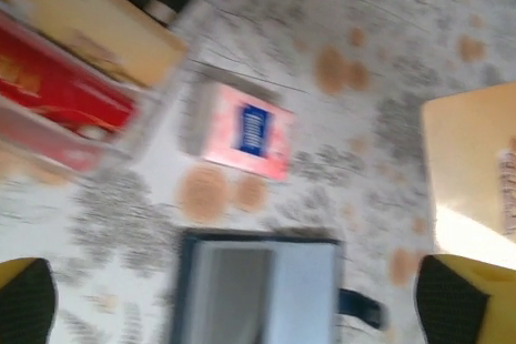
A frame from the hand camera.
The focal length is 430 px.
How far should the jaws open to grab the pink-and-white Tempo tissue pack?
[A] 4 inches
[B] 2 inches
[B] 2 inches
